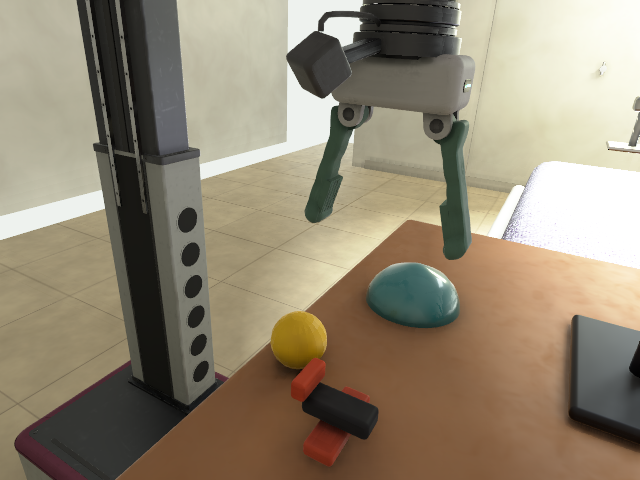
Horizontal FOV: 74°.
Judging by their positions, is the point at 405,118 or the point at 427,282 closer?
the point at 427,282

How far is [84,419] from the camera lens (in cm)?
102.4

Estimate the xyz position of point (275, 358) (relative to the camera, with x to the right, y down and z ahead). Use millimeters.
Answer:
(-45, 121, 437)

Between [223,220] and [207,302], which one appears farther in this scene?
[223,220]

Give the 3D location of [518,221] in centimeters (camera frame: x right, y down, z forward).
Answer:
(64.1, -6.0, 138.0)

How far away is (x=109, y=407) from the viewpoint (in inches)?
41.77

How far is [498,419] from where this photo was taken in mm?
374

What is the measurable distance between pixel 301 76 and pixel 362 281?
0.395m

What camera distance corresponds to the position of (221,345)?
1.682 metres

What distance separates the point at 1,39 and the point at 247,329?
242.3cm

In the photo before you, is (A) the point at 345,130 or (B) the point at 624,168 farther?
(B) the point at 624,168

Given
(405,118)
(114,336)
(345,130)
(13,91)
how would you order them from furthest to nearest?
(405,118) → (13,91) → (114,336) → (345,130)

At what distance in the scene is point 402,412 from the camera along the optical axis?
0.377 meters

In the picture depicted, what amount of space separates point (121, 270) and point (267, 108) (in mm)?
4366

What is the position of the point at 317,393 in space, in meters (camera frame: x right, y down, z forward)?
(-0.002, 0.118, 0.328)

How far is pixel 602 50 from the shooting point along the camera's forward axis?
10.374ft

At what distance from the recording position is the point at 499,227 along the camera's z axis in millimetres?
1766

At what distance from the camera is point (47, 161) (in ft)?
9.844

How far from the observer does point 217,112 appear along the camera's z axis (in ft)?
14.254

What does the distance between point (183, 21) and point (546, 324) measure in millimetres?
4062

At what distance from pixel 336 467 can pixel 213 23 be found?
443.4 cm

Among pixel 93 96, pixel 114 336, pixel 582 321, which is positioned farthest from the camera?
pixel 114 336

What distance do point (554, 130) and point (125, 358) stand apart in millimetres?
3503
